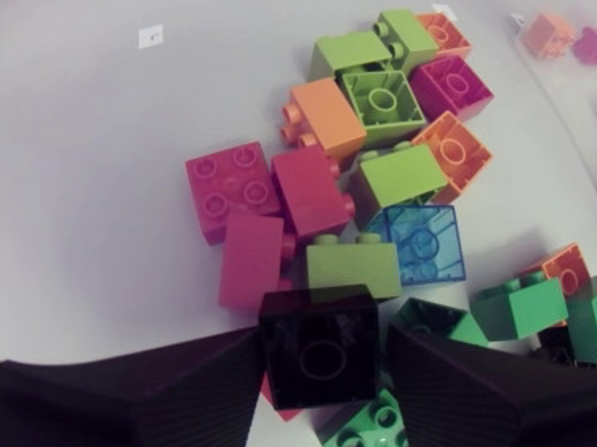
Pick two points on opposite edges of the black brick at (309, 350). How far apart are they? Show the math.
Real size ~ 3.3 cm
Opposite edges: (261, 355), (379, 343)
Size in pixels = sqrt((379 - 261)**2 + (355 - 343)**2) = 119 px
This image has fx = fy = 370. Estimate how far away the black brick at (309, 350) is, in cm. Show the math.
Depth = focal length * real size / size in pixels = 370 * 3.3 / 119 = 10.3 cm
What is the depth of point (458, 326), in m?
0.11
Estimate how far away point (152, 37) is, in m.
0.17
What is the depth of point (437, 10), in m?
0.22
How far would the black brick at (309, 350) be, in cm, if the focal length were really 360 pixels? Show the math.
Depth = focal length * real size / size in pixels = 360 * 3.3 / 119 = 10.0 cm
